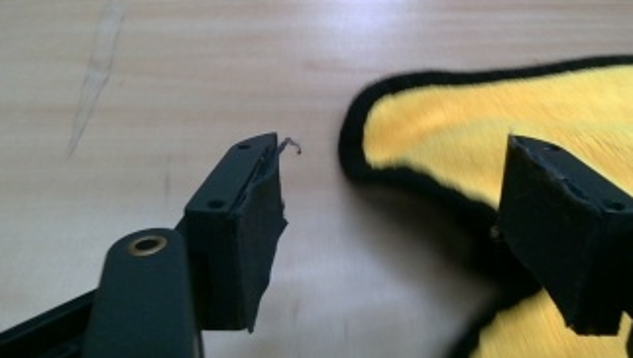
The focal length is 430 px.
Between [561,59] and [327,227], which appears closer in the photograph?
[327,227]

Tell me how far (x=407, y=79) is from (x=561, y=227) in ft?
0.42

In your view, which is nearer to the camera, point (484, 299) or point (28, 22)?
point (484, 299)

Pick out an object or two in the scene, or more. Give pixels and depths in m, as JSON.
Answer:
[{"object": "rounded hem", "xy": [360, 119], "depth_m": 0.180}, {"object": "yellow fabric", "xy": [622, 109], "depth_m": 0.195}]

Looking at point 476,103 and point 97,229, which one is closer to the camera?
point 97,229

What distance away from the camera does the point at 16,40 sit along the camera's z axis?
0.19 meters

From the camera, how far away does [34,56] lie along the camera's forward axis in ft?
0.60

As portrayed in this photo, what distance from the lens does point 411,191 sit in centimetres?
16.3

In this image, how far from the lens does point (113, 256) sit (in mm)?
69

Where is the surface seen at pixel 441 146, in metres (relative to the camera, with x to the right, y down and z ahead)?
(0.051, -0.013, 0.172)

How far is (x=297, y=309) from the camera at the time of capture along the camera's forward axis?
5.56 inches

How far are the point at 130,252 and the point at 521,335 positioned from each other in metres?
0.13

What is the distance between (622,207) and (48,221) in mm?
164

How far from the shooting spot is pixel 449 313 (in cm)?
14.3

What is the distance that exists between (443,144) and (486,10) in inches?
3.97

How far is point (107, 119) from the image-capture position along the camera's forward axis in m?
0.17

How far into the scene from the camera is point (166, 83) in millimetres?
182

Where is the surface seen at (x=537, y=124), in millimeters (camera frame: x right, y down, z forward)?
(101, -25, 186)
